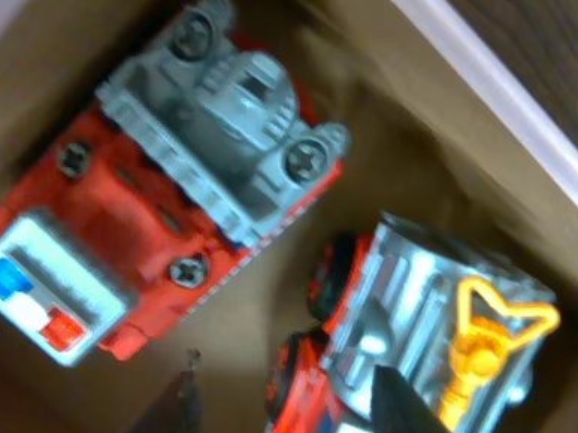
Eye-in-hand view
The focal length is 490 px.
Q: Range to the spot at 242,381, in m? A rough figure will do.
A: 0.20 metres
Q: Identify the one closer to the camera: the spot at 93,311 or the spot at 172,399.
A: The spot at 172,399
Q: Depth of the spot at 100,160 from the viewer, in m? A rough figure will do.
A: 0.11 metres
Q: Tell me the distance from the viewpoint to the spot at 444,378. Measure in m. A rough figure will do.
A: 0.12 metres
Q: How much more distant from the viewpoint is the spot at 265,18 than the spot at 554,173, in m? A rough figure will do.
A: 0.09 metres
